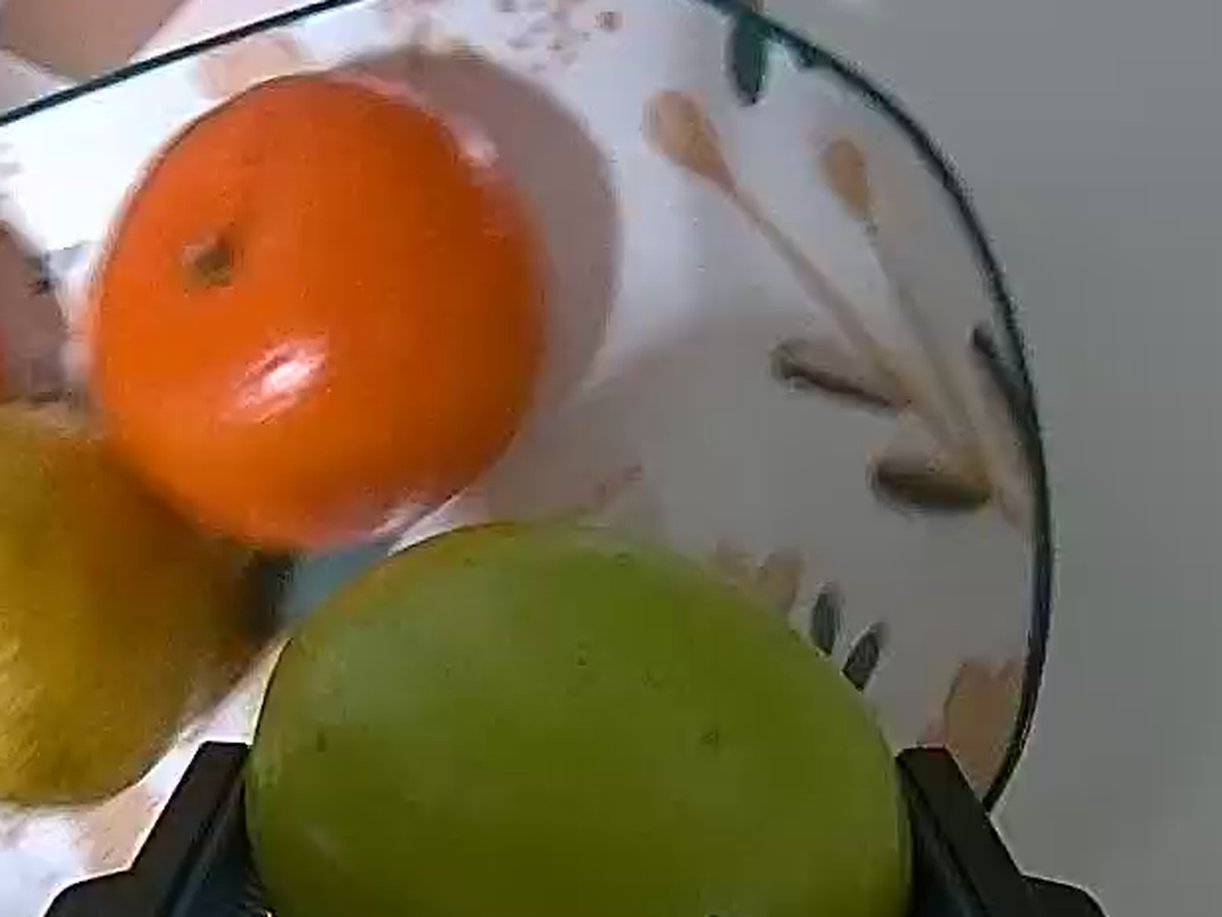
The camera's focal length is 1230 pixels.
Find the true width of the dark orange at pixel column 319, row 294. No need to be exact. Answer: It measures about 0.06 meters.
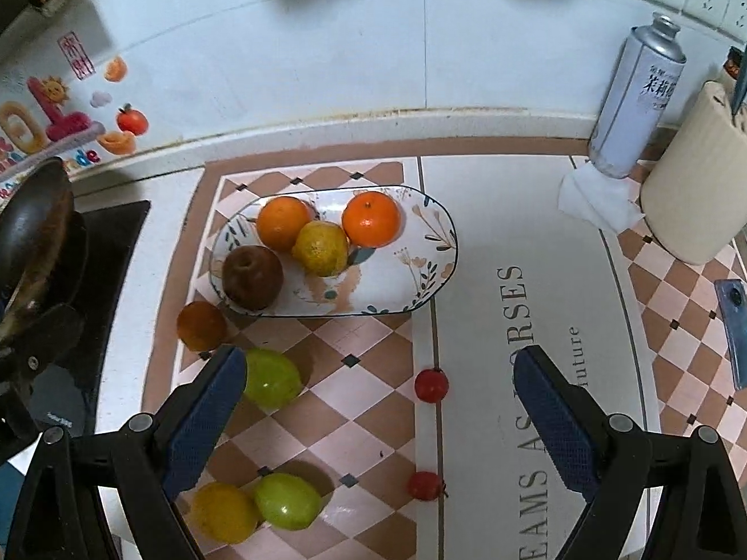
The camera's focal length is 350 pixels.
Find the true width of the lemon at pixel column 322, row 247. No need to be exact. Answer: It measures about 0.05 meters.
